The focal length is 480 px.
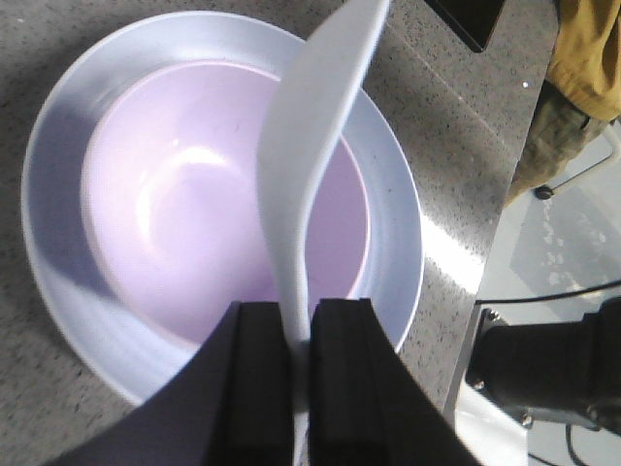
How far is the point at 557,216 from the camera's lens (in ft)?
6.965

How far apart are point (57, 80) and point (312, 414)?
0.782 feet

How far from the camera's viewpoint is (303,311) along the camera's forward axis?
0.324 feet

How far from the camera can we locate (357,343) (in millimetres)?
98

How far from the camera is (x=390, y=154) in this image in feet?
1.026

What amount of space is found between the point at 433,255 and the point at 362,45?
275 mm

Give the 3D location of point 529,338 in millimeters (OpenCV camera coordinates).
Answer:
(197, 107, 414)

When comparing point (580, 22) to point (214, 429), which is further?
point (580, 22)

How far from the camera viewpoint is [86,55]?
0.233 metres

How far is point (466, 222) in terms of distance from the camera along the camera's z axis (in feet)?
1.257

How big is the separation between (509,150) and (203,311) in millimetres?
340

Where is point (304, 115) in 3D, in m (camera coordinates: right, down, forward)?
(0.001, -0.021, 0.105)

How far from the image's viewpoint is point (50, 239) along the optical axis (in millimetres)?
210

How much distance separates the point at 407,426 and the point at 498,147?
407 millimetres

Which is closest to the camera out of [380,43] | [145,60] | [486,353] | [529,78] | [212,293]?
[212,293]

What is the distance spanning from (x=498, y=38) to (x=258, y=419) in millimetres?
507

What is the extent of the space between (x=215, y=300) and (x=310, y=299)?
0.047 m

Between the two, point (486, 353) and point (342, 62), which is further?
point (486, 353)

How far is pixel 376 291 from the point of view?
0.973ft

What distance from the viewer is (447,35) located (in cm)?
44.5

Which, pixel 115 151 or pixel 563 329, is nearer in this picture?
pixel 115 151

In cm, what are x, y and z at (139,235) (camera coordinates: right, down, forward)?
(-7.8, 1.1, 23.8)

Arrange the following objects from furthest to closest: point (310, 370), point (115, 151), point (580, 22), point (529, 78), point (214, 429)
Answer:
1. point (580, 22)
2. point (529, 78)
3. point (115, 151)
4. point (310, 370)
5. point (214, 429)
